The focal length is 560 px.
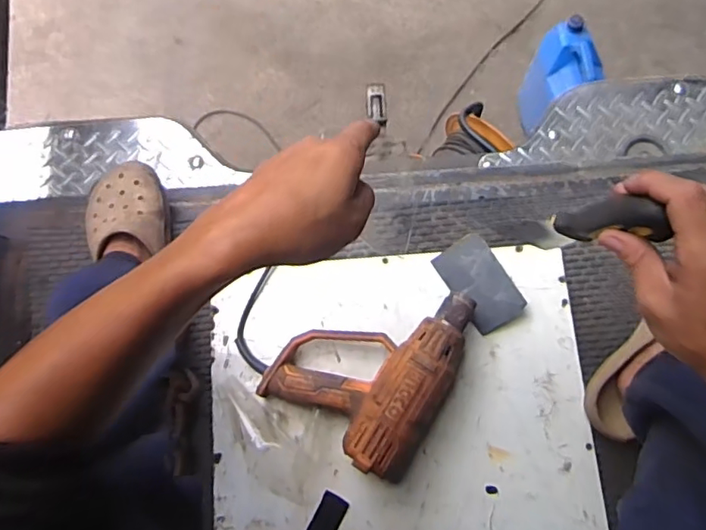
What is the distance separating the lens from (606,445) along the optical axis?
66.9 cm

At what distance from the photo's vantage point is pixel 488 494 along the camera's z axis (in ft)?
2.22

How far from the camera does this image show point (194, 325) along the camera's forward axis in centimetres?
72.9

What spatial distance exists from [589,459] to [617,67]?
145.8 cm

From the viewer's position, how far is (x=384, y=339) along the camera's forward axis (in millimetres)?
681

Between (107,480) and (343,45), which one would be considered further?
(343,45)

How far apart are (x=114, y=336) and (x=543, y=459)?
562mm

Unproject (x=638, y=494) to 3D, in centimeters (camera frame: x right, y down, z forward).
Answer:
(23.5, 18.9, 46.3)

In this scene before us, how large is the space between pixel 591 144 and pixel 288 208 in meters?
0.78

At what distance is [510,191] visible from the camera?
78.2 cm

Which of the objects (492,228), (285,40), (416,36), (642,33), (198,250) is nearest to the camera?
(198,250)

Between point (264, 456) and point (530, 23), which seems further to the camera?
point (530, 23)

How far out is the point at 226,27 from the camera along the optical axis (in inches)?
66.92

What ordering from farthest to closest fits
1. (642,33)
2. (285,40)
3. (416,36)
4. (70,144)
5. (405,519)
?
(416,36) > (285,40) > (642,33) > (70,144) > (405,519)

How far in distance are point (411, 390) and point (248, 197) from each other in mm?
393

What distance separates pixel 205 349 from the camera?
723 millimetres

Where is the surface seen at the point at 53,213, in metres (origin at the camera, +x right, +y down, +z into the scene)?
(-0.434, -0.074, 0.813)

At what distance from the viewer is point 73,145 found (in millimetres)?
972

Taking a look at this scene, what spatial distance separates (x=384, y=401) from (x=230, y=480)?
22.1cm

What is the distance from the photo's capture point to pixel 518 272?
2.404 feet

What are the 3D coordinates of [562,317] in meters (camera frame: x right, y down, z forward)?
(0.268, 0.067, 0.719)

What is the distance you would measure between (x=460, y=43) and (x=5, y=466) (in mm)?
2094

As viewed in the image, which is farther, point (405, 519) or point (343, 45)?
point (343, 45)
